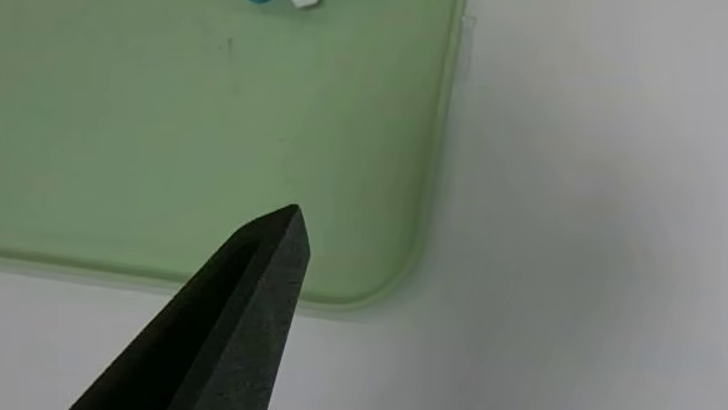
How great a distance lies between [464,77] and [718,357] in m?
0.160

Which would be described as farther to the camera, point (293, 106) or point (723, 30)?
point (293, 106)

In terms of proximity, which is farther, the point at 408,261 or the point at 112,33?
the point at 112,33

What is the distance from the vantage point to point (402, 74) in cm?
36.5

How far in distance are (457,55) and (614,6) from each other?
71mm

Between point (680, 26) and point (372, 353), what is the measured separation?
19.0 cm

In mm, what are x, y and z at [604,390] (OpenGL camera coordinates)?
(94, -73, -304)

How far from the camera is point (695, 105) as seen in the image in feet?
1.049

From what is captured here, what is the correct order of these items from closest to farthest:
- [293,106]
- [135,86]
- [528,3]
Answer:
[528,3], [293,106], [135,86]

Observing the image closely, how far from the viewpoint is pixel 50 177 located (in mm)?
409

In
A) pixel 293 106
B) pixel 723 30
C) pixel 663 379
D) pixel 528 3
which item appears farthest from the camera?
pixel 293 106

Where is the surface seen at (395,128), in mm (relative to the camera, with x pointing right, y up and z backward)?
(15, 33, -359)

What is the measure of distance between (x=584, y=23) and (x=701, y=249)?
0.111m

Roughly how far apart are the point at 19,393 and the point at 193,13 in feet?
0.613

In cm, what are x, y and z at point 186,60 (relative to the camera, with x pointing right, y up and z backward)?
(-7.7, 6.5, -40.1)

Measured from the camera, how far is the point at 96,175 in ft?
1.318

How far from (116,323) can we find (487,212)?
171 millimetres

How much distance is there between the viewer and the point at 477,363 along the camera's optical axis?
12.76 inches

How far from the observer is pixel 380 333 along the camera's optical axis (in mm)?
341

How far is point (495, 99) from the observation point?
349 millimetres

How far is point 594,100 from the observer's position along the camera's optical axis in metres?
0.335

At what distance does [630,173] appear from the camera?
1.056 feet

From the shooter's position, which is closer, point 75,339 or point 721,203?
point 721,203
